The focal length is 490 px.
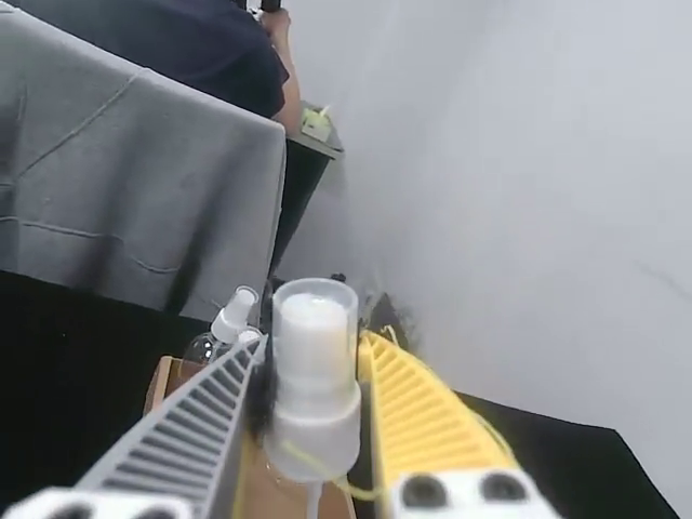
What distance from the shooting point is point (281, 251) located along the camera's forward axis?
188.8 cm

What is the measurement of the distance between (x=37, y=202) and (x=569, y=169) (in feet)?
3.045

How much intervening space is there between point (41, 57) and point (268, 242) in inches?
13.33

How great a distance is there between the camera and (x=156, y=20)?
620 millimetres

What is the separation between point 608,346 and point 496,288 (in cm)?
30.0

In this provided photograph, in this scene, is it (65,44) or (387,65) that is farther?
(387,65)

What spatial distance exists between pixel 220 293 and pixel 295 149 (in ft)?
3.454

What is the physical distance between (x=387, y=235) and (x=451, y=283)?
1.308 feet

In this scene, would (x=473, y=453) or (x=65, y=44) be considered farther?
(x=65, y=44)

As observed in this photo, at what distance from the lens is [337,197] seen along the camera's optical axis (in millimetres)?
1888

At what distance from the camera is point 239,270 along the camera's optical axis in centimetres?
69.5

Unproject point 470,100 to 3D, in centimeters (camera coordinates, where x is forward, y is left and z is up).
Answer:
(136.1, -37.7, 42.1)

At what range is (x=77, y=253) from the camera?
63.5 cm

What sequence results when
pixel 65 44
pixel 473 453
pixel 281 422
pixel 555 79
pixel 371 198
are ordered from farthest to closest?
pixel 371 198, pixel 555 79, pixel 65 44, pixel 281 422, pixel 473 453

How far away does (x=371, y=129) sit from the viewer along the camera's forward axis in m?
1.844

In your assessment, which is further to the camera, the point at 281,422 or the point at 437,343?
the point at 437,343

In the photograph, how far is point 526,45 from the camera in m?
1.209

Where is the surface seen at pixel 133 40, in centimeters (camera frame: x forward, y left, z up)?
(60.7, 24.7, 26.1)

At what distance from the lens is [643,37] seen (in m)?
0.911

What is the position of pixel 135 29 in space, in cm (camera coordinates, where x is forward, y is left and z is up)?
(60.7, 24.4, 27.4)

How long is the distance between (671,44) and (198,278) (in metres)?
0.894

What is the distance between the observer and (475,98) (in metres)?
1.342

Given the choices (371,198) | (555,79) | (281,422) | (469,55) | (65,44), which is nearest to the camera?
(281,422)
